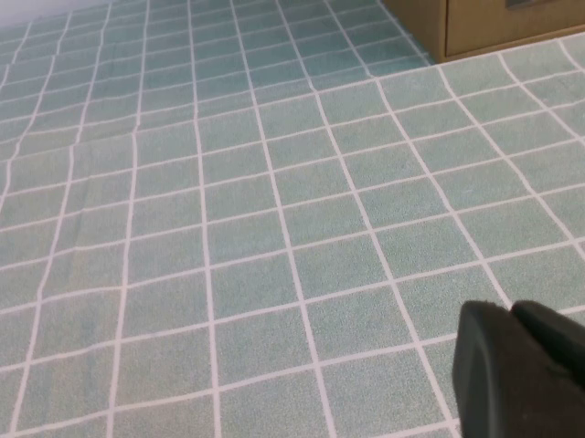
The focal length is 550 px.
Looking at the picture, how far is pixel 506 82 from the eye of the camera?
381 millimetres

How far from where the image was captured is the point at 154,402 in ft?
0.778

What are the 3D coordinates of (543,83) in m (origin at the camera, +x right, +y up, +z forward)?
(0.165, 0.094, 0.373)

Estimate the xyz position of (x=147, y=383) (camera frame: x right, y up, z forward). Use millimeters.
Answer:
(-64, -70, 245)

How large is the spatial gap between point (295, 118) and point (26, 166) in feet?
0.637

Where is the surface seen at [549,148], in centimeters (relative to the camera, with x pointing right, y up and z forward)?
(14.7, 4.4, 32.3)

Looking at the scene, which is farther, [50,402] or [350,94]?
[350,94]

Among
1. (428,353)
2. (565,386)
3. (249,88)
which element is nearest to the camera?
(565,386)

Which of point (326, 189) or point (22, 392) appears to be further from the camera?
point (326, 189)

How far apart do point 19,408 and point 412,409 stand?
169 mm

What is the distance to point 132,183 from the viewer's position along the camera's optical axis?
0.362 m

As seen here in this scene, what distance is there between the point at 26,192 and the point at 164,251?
129 mm

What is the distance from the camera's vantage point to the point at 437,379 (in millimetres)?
225

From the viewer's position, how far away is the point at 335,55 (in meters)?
0.454

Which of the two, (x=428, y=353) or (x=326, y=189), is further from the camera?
(x=326, y=189)

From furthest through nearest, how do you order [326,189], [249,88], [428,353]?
[249,88] > [326,189] > [428,353]

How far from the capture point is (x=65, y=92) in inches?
18.81

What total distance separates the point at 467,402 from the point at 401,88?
0.320 meters

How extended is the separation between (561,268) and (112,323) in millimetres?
214

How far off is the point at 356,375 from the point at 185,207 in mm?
157

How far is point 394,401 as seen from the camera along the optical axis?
0.723 feet

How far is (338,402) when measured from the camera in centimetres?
22.4

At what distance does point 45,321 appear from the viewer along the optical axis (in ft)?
0.926
